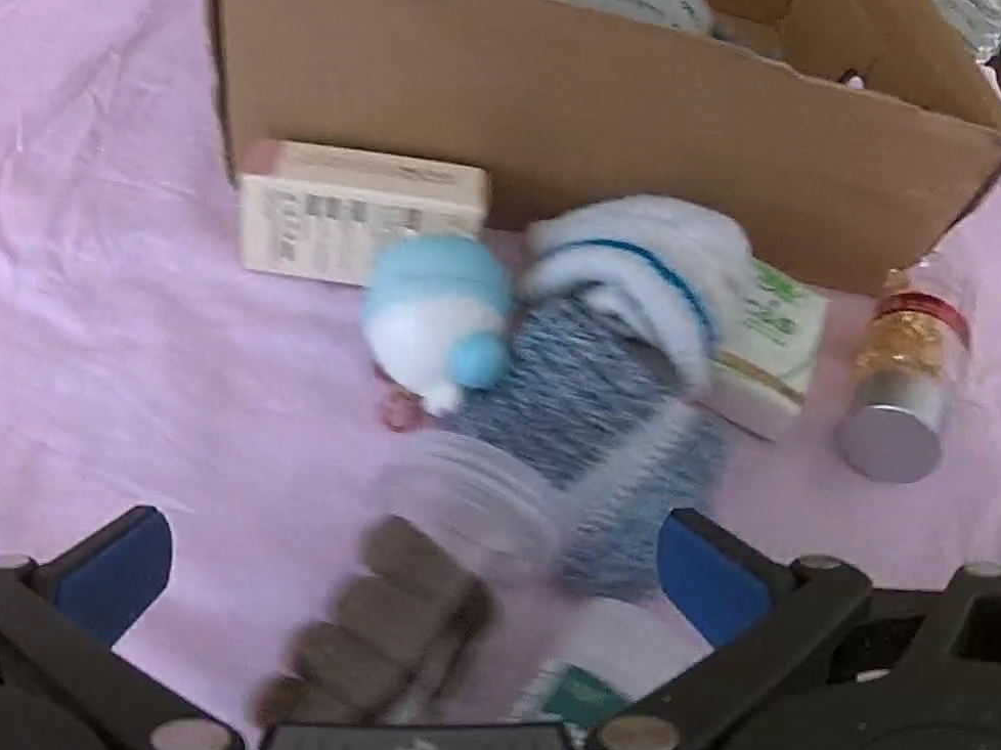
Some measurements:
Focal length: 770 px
- Moving your eyes upward from the bottom of the picture, which do you hit first: the brown block strip or the blue-white toy?
a: the brown block strip
b: the blue-white toy
- a
- Excluding the object nearer the left edge of the view, which one remains, the blue-white toy or the silver lid?
a: the blue-white toy
b: the silver lid
- b
- Which way, left or right in the image, would the brown block strip be shoved if the silver lid were pushed straight into it?
a: right
b: left
- b
- In OpenGL-style texture coordinates with v = 0 at the bottom of the image, which has the greater v, the blue-white toy or the brown block strip?
a: the blue-white toy
b: the brown block strip
- a
